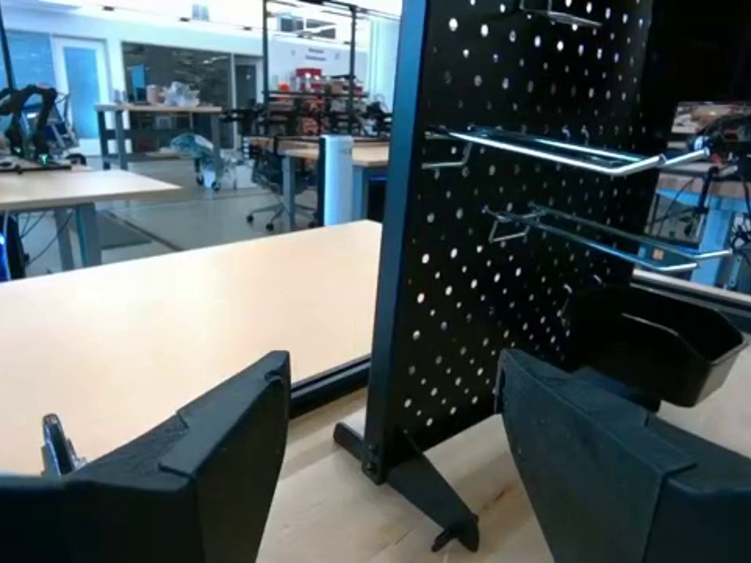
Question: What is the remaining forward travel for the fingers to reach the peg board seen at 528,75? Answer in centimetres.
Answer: 23 centimetres.

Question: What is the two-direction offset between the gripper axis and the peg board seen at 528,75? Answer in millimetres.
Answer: Aligning the claw with the peg board seen at 528,75 in the gripper frame takes 93 millimetres to the right and 71 millimetres up.

